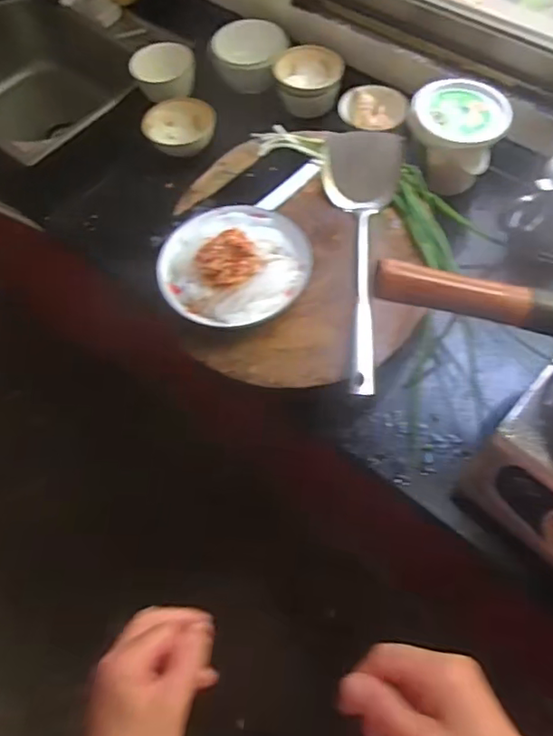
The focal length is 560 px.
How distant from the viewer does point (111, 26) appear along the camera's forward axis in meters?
1.12

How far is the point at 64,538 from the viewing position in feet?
4.89

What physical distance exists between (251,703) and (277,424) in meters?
0.74

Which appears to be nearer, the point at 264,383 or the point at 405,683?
the point at 405,683

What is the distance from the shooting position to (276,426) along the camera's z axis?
172.7 centimetres

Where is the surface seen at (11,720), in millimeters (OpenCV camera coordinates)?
(-580, 770, 1300)

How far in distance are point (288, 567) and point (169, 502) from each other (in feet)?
1.25

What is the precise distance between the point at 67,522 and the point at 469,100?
1.34 meters

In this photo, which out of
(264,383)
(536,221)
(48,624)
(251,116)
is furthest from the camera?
(48,624)

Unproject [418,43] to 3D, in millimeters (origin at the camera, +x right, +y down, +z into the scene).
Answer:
(221, -504, 846)

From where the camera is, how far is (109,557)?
152.7 cm

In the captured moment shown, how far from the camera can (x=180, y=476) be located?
5.463 feet

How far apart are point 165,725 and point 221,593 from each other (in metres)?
1.26

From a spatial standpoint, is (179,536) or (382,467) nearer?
(382,467)

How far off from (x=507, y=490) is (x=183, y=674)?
0.37m

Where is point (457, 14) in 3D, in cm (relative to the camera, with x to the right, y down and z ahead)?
(27.3, -53.3, 81.7)

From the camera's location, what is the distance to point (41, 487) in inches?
58.69

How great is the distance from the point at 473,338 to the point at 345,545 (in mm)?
1045

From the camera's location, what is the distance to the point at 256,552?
64.63 inches

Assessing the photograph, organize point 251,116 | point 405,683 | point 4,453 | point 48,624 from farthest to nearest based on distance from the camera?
point 4,453 → point 48,624 → point 251,116 → point 405,683

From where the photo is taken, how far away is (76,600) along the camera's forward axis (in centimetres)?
144.2

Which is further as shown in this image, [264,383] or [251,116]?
[251,116]

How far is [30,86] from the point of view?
4.199ft
